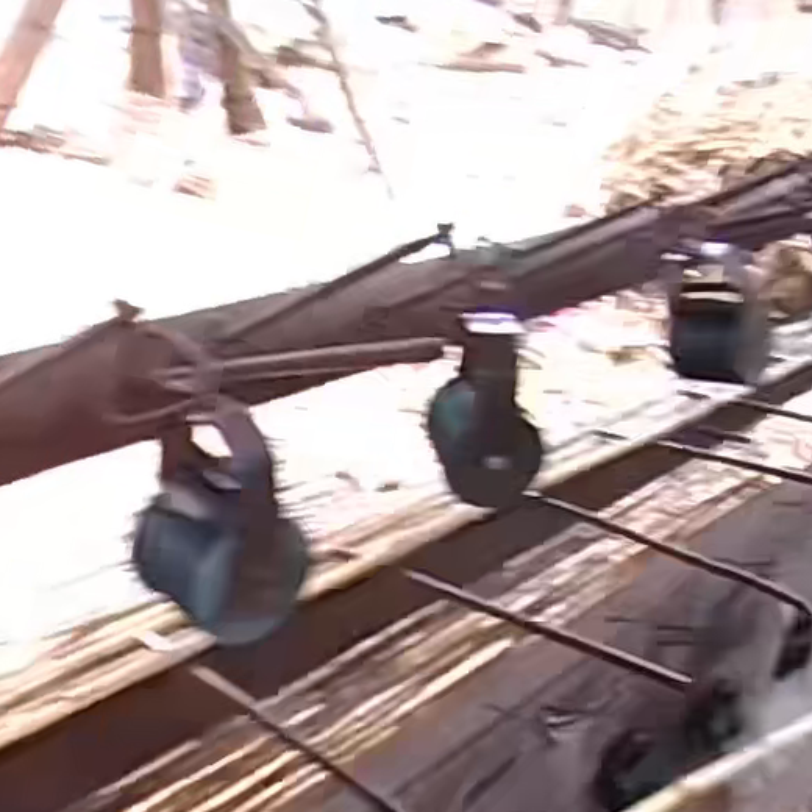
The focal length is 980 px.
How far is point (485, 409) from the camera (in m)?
0.392
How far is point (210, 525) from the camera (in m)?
0.304
